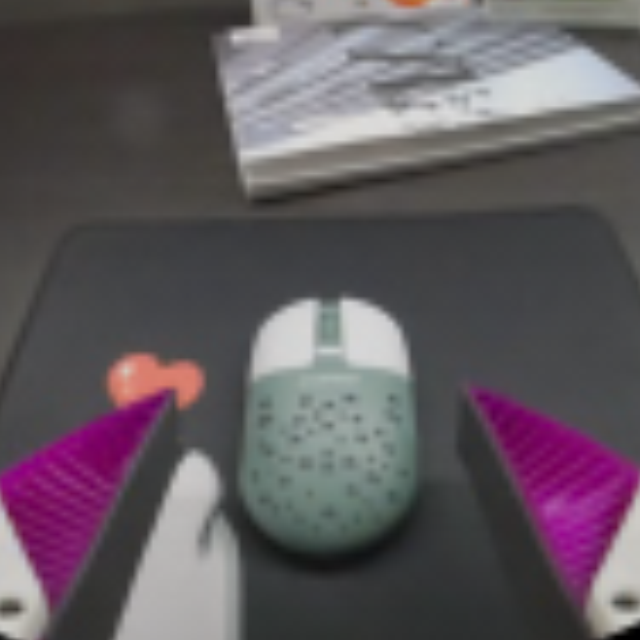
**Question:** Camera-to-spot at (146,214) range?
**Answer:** The spot at (146,214) sits about 32.5 centimeters away.

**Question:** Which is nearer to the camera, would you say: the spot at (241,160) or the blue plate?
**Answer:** This photo doesn't show any blue plate.

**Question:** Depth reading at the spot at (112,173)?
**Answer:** Somewhere near 35.3 centimeters.

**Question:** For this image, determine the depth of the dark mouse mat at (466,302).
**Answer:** Close to 26.9 centimeters.

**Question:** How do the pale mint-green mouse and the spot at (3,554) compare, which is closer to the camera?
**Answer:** I'd say the spot at (3,554).

